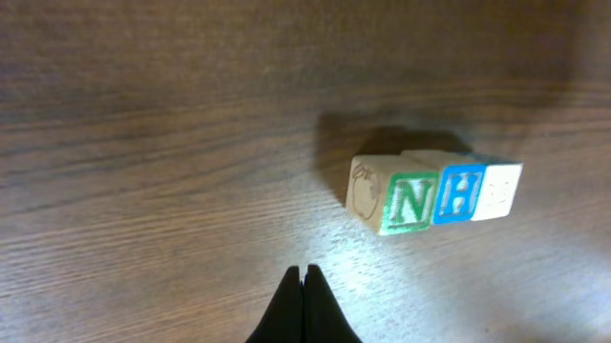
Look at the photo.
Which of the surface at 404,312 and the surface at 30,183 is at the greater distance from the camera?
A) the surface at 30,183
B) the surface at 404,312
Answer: B)
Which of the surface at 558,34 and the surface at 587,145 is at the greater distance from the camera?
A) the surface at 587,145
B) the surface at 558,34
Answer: A)
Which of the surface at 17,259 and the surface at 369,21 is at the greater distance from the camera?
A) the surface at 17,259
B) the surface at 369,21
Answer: B)
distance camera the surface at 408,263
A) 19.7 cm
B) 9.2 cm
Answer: A)
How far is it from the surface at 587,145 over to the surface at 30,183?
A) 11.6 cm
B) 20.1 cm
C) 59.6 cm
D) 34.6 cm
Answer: D)
